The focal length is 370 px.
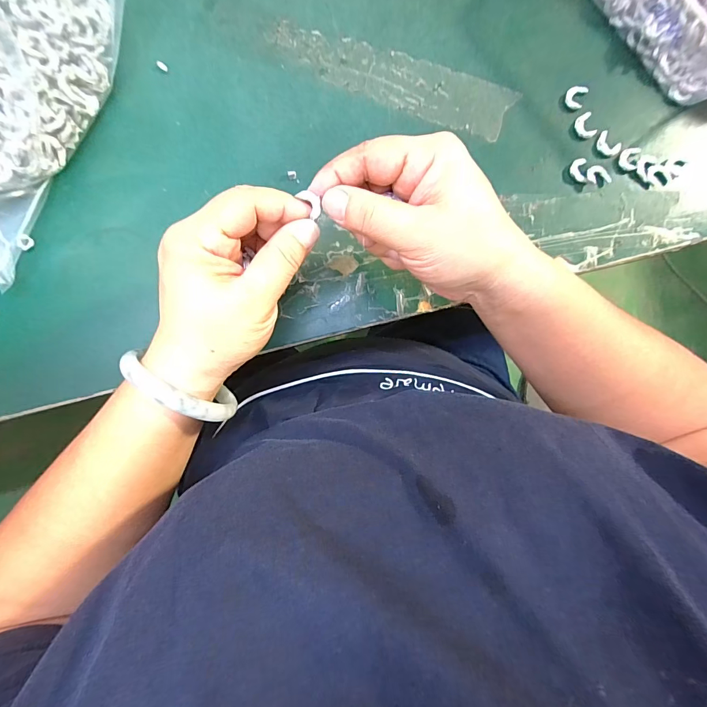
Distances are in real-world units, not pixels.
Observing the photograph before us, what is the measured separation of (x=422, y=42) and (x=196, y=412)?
31.1cm

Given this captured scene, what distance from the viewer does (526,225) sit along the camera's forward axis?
287 millimetres

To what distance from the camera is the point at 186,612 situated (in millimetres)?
129

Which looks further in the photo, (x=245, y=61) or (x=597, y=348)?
(x=245, y=61)

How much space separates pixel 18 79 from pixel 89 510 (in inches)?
10.34

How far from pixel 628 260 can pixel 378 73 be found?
0.24 metres

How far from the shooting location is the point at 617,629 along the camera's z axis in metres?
0.12

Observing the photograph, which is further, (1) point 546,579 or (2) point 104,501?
(2) point 104,501

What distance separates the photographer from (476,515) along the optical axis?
14.9 cm

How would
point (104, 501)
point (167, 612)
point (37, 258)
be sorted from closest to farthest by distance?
1. point (167, 612)
2. point (104, 501)
3. point (37, 258)

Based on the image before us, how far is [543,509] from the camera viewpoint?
14.8cm

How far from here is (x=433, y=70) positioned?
0.28 metres

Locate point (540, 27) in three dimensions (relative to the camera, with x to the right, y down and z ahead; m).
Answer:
(0.144, -0.251, 0.289)

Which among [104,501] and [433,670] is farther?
[104,501]

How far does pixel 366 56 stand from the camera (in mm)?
281

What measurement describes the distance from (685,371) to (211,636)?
0.29m

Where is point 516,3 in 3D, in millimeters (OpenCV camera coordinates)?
(126, -269, 289)

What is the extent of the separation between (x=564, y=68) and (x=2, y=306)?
449 millimetres

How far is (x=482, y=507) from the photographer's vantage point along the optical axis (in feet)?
0.50

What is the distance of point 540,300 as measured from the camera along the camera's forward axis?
0.20 m

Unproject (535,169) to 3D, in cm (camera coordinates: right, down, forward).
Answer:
(13.9, -14.0, 28.6)

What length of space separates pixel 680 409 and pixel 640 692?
0.18 meters

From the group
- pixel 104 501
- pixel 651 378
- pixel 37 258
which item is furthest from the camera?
pixel 37 258
